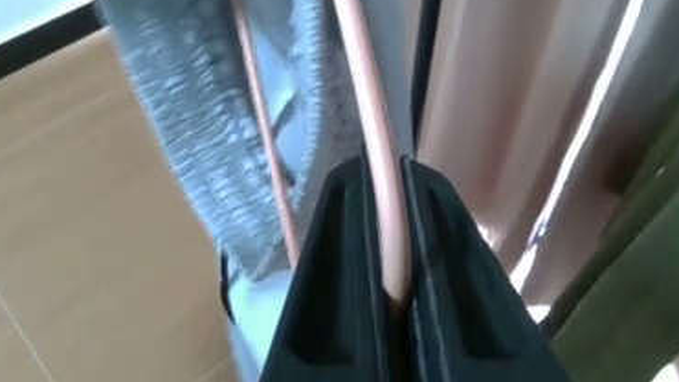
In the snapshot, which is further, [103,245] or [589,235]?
[103,245]

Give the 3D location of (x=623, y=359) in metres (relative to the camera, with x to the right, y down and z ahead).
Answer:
(0.183, 0.109, 0.382)

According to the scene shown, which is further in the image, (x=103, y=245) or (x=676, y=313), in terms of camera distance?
(x=103, y=245)

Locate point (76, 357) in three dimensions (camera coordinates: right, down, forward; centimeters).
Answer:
(-51.2, 32.3, 115.0)

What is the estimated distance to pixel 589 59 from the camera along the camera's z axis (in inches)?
28.76

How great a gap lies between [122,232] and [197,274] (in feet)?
0.693

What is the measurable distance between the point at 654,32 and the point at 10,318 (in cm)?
123.1

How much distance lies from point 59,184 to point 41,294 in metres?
0.278

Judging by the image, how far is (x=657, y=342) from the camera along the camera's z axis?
13.87 inches

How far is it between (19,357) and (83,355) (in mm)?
127

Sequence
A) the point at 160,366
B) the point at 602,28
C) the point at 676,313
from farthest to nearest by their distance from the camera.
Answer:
the point at 160,366 → the point at 602,28 → the point at 676,313

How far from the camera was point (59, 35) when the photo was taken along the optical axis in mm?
1624

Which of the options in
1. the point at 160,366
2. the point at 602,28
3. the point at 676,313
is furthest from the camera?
the point at 160,366

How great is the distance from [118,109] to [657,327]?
137.1 centimetres

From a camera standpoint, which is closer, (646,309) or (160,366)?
(646,309)

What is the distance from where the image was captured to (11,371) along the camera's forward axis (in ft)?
3.724

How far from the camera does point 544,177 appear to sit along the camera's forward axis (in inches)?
36.59

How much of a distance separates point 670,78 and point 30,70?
1.501 meters

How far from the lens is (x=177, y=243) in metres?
1.280

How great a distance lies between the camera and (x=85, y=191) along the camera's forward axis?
53.89 inches

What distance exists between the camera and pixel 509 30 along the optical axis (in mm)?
796

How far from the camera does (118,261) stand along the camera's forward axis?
126.7 cm

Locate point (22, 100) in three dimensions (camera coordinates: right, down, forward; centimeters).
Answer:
(-80.9, -23.2, 152.2)
